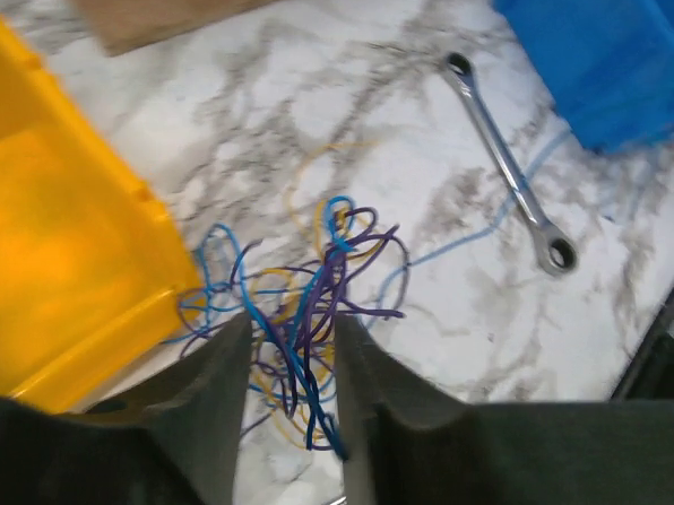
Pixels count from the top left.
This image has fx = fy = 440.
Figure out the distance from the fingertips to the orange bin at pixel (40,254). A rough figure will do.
8 inches
